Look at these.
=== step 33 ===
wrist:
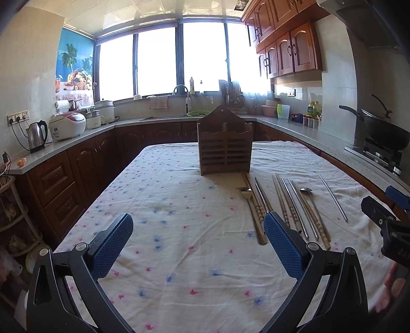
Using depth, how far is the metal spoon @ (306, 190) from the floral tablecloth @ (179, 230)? 31 centimetres
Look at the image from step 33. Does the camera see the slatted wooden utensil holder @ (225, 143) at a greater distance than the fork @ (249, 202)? yep
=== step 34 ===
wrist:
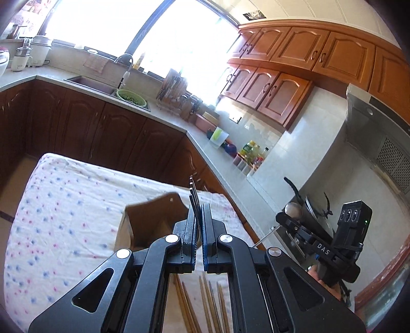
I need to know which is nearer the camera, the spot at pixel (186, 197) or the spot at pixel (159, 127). the spot at pixel (186, 197)
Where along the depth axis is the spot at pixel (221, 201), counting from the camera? 72 centimetres
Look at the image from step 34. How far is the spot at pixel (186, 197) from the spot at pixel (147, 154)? 86 centimetres
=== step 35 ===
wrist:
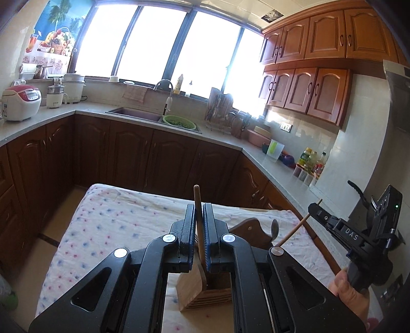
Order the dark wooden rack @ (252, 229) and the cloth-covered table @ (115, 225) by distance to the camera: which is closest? the dark wooden rack
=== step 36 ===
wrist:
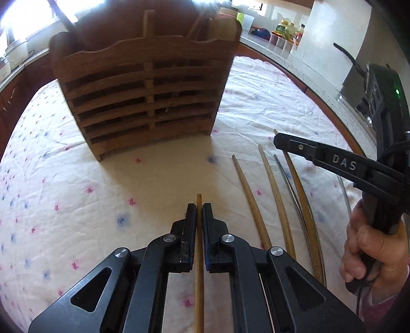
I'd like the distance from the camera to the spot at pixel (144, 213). 13 centimetres
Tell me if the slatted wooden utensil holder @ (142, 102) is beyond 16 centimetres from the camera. nope
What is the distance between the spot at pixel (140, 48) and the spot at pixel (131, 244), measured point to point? 15 centimetres
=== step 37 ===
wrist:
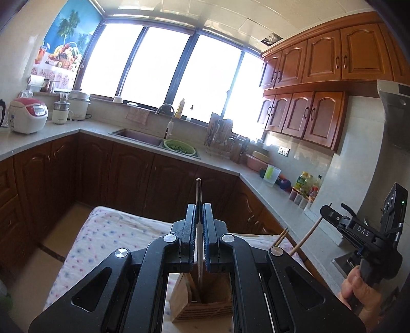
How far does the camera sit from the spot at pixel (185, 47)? 153 centimetres
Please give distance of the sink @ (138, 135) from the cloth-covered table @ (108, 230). 128 centimetres
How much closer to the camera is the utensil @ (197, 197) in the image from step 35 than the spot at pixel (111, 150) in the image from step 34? 107 centimetres
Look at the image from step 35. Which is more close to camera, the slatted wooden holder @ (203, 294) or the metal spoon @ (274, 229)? the slatted wooden holder
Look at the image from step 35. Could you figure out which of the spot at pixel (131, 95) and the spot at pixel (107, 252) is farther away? the spot at pixel (131, 95)
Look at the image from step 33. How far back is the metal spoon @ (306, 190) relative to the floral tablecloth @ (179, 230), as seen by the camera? 8 centimetres
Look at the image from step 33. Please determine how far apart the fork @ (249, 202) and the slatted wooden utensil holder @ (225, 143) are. 17 centimetres
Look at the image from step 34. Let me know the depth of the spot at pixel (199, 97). 188 centimetres
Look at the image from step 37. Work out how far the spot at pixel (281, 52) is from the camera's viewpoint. 118 centimetres
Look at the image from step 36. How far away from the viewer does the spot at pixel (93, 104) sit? 10 centimetres
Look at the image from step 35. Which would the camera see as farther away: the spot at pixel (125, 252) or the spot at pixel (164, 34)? the spot at pixel (164, 34)
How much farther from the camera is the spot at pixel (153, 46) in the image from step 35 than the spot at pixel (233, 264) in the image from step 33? 121 centimetres
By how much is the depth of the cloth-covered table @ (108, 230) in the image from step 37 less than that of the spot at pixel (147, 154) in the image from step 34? 96 centimetres
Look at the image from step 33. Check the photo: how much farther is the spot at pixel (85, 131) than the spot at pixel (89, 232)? 95 centimetres
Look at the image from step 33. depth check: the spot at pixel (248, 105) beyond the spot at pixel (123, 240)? yep
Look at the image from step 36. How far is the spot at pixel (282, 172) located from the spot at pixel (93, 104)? 21 centimetres
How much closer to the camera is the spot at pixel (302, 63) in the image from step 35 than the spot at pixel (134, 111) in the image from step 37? 70 centimetres
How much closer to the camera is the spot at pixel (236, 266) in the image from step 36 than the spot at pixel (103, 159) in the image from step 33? 120 centimetres
